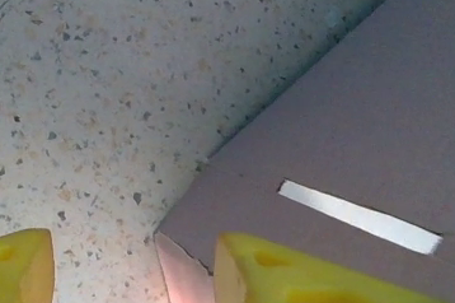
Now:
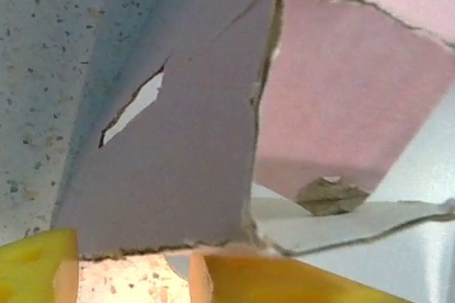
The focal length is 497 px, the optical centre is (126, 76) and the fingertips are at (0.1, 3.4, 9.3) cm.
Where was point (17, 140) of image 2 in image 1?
[213, 127]
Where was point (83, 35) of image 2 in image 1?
[289, 52]
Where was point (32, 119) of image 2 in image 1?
[229, 113]
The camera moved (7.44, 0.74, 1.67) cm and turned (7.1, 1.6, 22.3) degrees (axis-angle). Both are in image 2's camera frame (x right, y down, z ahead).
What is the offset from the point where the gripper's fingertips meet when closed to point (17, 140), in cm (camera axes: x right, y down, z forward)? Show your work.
Same point in image 1: (213, 127)
Lens distortion: small
Corrected for the turn = (213, 127) rotated by (-7.1, -1.6, -22.3) degrees = (225, 153)
Disparity in x = 225 − 17 = 208 px
Pixels from centre = 225 − 126 = 99 px
Depth = (focal length × move right − pixels from centre × move ahead) ÷ disparity = (497 × 7.44 − 99 × 1.67) ÷ 208 = (3697.68 − 165.33) ÷ 208 = 3532.35 ÷ 208 = 17.0 cm
Right of the camera = (x − centre x) × depth ÷ focal length = (17 − 126) × 17.0 ÷ 497 = -3.7 cm
Down from the camera = (y − centre y) × depth ÷ focal length = (140 − 76) × 17.0 ÷ 497 = 2.2 cm
From the fingertips = (right, down, depth) − fingertips = (-3.7, 2.2, 17.0) − (0.1, 3.4, 9.3) = (-3.8, -1.2, 7.7) cm
Is that point where the fingertips would close? no
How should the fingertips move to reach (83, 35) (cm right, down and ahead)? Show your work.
Same point in image 1: (289, 52)
Lens distortion: small
Corrected for the turn = (289, 52) rotated by (-7.1, -1.6, -22.3) degrees = (264, 55)
Disparity in x = 264 − 83 = 181 px
Pixels from centre = 264 − 126 = 138 px
Depth = (focal length × move right − pixels from centre × move ahead) ÷ disparity = (497 × 7.44 − 138 × 1.67) ÷ 181 = (3697.68 − 230.46) ÷ 181 = 3467.22 ÷ 181 = 19.2 cm
Right of the camera = (x − centre x) × depth ÷ focal length = (83 − 126) × 19.2 ÷ 497 = -1.7 cm
Down from the camera = (y − centre y) × depth ÷ focal length = (35 − 76) × 19.2 ÷ 497 = -1.6 cm
From the fingertips = (right, down, depth) − fingertips = (-1.7, -1.6, 19.2) − (0.1, 3.4, 9.3) = (-1.8, -5.0, 9.9) cm
Is that point where the fingertips would close? no
